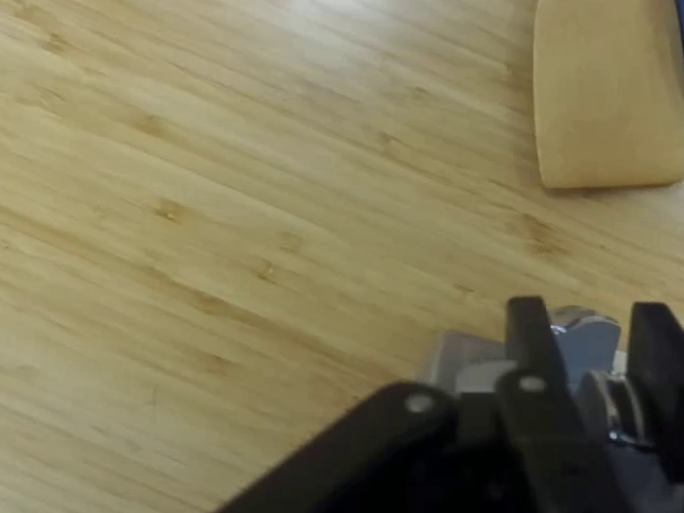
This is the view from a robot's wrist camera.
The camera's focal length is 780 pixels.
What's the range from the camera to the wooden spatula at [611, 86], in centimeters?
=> around 30.9 cm
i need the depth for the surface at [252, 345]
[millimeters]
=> around 349 mm
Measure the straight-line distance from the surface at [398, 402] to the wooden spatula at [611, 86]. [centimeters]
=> around 23.4 cm
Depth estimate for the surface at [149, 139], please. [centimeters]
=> around 35.1 cm
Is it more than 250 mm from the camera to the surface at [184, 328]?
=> yes
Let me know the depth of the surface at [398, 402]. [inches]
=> around 4.7 in
